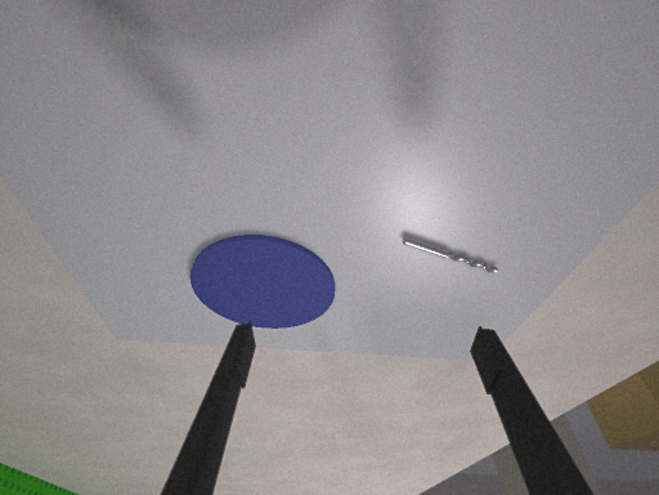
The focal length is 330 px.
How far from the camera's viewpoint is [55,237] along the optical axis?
0.615 feet

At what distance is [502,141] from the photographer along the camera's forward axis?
143 millimetres

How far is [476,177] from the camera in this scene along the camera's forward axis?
156mm

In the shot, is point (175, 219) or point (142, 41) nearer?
point (142, 41)

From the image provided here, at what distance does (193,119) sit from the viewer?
0.137m

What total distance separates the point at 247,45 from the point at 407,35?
0.056 m

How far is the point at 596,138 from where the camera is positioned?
0.141 m

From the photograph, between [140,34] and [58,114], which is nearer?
[140,34]

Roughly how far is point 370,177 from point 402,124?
1.11 inches

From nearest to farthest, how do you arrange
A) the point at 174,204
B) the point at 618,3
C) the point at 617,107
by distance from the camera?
the point at 618,3 < the point at 617,107 < the point at 174,204

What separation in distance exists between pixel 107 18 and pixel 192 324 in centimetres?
19.6

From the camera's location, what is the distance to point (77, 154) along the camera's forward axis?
15.0cm

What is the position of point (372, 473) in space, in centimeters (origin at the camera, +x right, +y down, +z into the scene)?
(8.1, 42.5, 62.2)

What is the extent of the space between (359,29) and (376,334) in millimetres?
205

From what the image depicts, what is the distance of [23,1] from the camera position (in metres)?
0.110

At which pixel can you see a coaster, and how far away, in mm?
(263, 281), 207 mm

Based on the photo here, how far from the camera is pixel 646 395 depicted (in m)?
1.459

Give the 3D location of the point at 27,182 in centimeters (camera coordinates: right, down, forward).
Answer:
(-14.7, -3.2, 16.1)
